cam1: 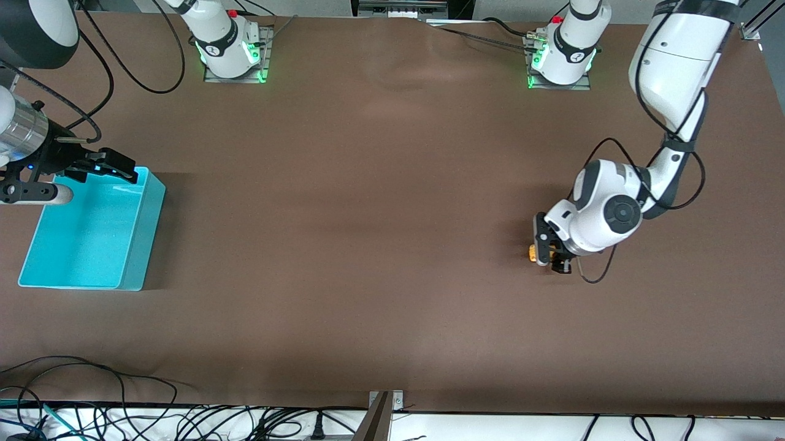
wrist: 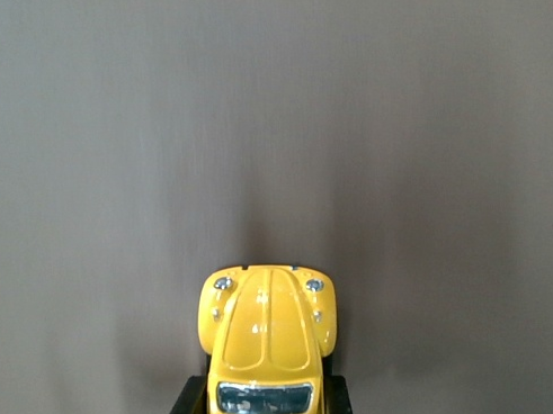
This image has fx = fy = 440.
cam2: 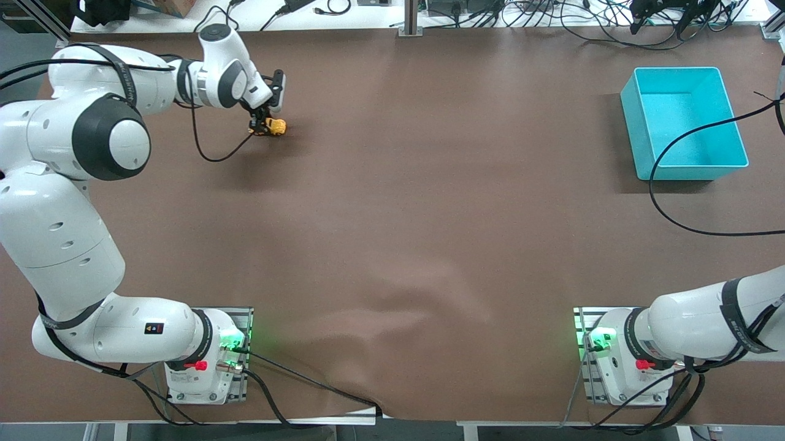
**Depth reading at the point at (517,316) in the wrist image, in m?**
The depth is 0.162 meters.

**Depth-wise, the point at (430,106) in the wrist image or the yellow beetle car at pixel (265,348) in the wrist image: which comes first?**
The yellow beetle car at pixel (265,348) in the wrist image, by the look of it.

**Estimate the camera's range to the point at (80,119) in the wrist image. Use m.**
0.160 meters from the camera.

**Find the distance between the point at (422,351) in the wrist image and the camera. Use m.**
It's about 0.162 meters away.

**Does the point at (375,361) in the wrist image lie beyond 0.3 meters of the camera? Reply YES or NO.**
NO

